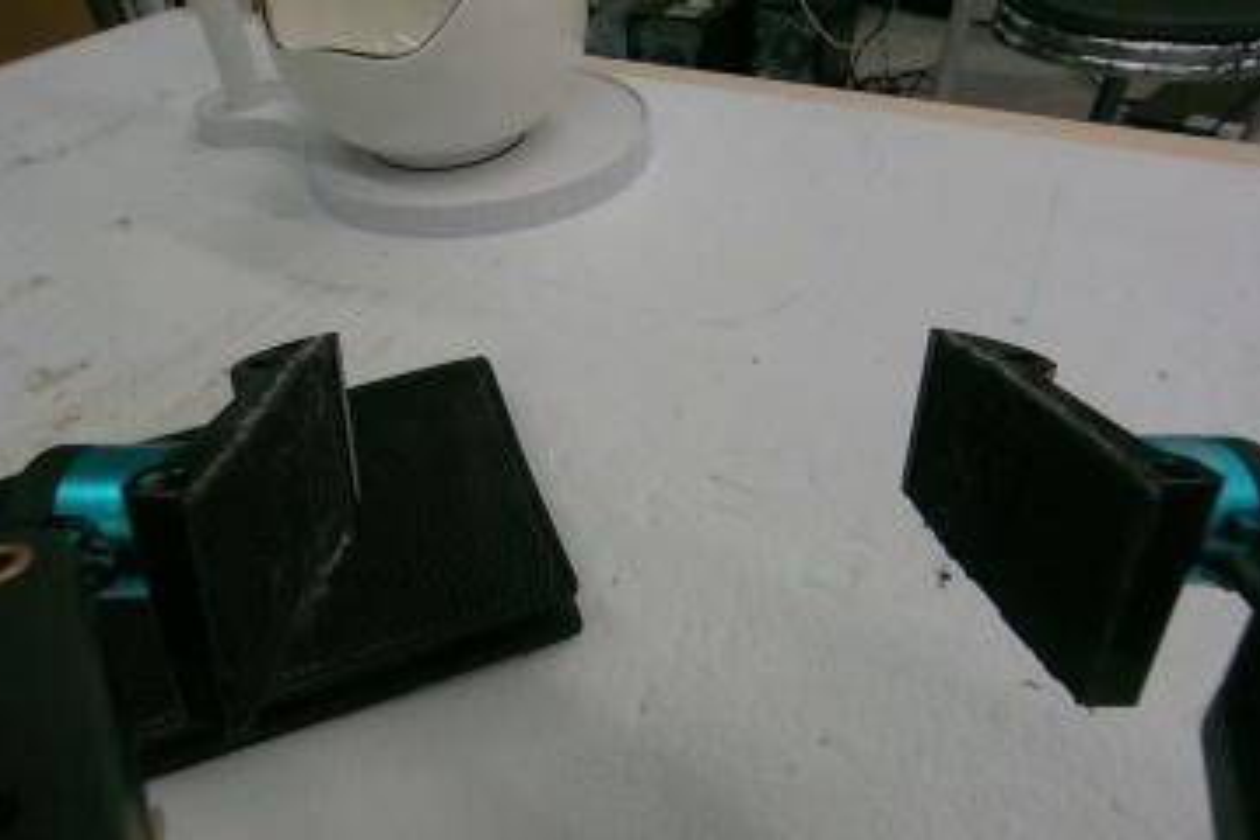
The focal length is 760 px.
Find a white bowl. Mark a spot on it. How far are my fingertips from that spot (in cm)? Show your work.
Where the fingertips would meet: at (629, 463), depth: about 11.2 cm
White bowl: at (428, 78), depth: about 28.4 cm
Ahead = object depth - fingertip depth = 28.4 - 11.2 = 17.2 cm
Right of the fingertips: about -6.2 cm
Down from the fingertips: about -13.4 cm
Total distance = sqrt(ahead^2 + right^2 + down^2) = sqrt(17.2^2 + (-6.2)^2 + (-13.4)^2) = 22.7 cm
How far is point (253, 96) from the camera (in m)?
0.41
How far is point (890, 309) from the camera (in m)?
0.26
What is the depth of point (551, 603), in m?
0.16
